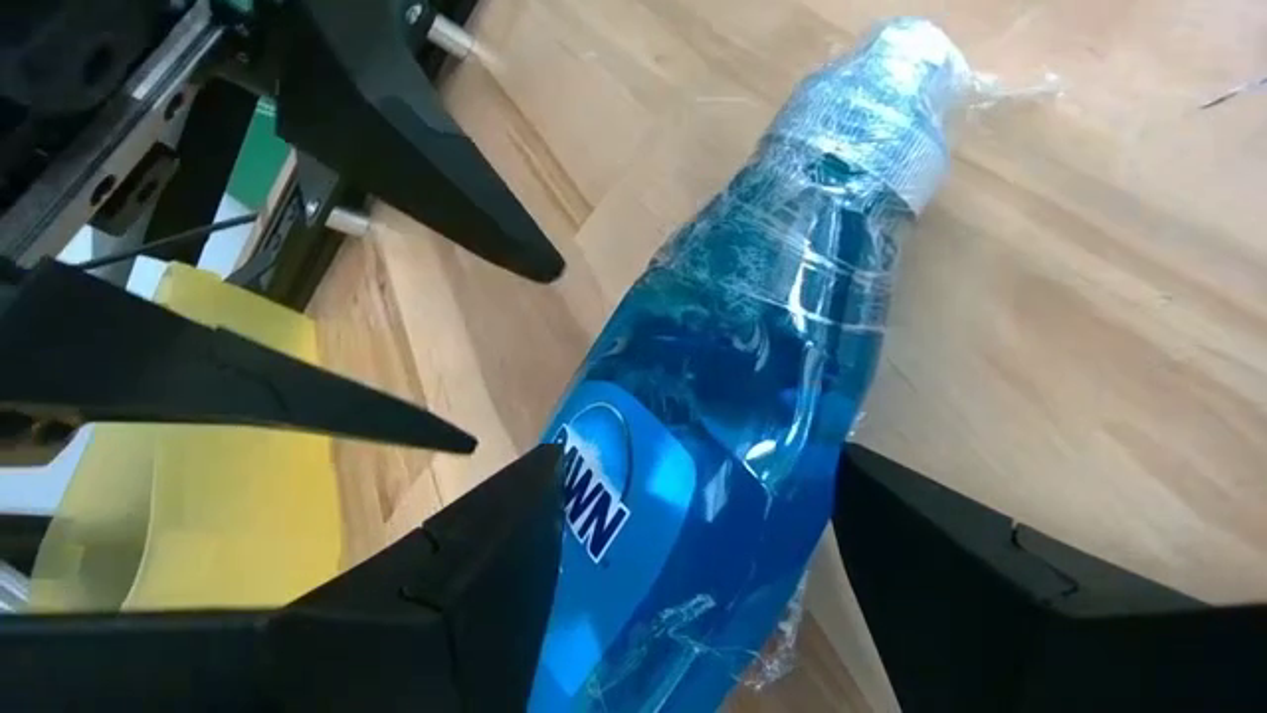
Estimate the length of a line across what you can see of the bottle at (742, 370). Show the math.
Actual size ≈ 4.2 cm
Edges: (607, 326), (858, 409)
Size in the image = sqrt((858 - 607)^2 + (409 - 326)^2) = 264 px
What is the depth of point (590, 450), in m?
0.097
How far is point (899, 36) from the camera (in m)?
0.098
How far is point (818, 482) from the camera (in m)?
0.089
